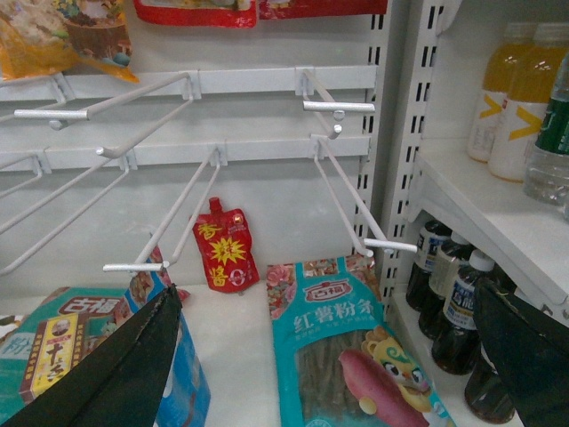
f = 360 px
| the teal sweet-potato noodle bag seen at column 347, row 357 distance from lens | 18.4 in |
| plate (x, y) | can't see any plate |
